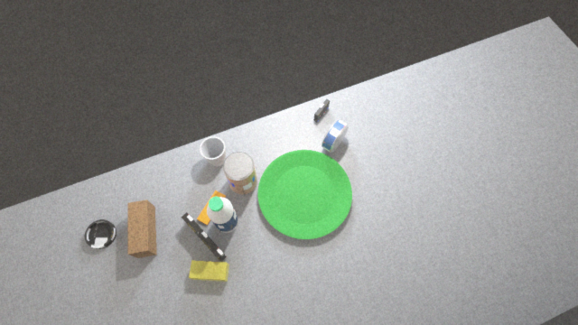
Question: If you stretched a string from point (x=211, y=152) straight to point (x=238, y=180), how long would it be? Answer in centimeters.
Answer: 17.0 cm

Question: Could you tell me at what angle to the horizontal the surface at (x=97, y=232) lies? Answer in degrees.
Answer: 1 degree

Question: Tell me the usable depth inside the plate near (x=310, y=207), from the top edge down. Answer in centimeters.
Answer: 1.5 cm

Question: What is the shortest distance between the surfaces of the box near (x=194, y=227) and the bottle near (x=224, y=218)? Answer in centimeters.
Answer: 2.8 cm

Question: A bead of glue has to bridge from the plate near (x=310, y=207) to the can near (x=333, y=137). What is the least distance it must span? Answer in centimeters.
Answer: 1.1 cm

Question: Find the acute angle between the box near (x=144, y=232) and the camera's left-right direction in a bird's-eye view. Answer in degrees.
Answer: 79 degrees

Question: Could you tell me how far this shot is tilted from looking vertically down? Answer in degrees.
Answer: 24 degrees

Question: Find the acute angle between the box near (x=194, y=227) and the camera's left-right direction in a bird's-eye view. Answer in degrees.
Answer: 46 degrees

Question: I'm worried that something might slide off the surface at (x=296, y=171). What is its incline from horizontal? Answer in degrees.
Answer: 2 degrees

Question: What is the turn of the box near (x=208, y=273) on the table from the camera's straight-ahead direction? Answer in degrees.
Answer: 87 degrees

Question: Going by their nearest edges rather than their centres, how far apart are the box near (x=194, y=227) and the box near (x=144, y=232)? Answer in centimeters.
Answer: 7.5 cm

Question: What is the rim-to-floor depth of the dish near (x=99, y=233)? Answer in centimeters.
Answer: 1.3 cm

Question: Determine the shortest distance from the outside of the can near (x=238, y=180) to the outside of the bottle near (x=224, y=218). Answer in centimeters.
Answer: 4.8 cm

